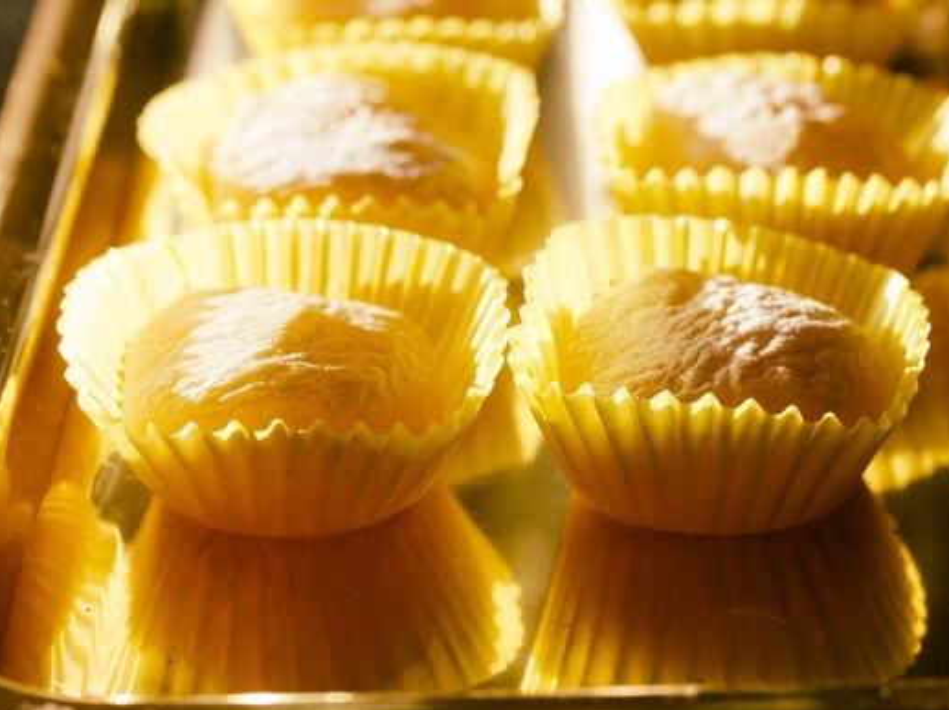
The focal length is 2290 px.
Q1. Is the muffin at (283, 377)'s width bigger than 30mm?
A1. yes

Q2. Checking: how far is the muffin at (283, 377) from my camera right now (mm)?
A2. around 340mm

